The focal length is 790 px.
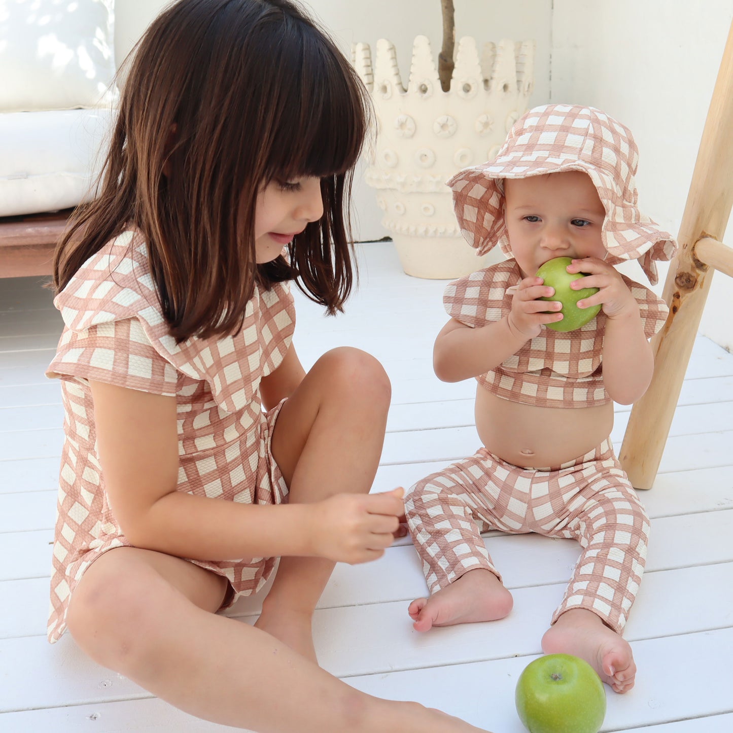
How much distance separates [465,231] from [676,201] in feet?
2.87

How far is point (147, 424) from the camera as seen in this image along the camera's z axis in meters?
0.69

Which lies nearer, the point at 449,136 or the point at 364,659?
the point at 364,659

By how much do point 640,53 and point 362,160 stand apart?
0.84 m

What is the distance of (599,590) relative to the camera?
0.83m

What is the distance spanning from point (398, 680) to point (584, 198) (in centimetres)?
55

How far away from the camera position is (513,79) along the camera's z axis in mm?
1984

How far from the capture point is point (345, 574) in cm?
94

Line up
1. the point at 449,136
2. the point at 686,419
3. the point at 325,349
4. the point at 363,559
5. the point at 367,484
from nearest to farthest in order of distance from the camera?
the point at 363,559 → the point at 367,484 → the point at 686,419 → the point at 325,349 → the point at 449,136

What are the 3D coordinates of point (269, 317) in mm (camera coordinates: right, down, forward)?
(-109, -55, 893)

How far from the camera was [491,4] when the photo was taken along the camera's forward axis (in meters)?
2.34

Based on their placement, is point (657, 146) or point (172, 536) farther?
point (657, 146)

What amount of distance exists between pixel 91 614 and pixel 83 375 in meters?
0.20

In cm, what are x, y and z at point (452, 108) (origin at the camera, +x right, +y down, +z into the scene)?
(21, -64, 195)

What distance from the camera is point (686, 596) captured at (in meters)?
0.87

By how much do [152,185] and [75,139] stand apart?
3.90 ft

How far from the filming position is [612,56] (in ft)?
6.52

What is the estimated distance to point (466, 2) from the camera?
2326 millimetres

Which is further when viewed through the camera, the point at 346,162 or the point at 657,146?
the point at 657,146

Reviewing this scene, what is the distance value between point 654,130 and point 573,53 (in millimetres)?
584

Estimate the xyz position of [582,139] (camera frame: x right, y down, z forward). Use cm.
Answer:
(24, -26, 89)

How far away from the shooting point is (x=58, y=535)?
2.71 feet

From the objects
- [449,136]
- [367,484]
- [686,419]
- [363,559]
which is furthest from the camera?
[449,136]
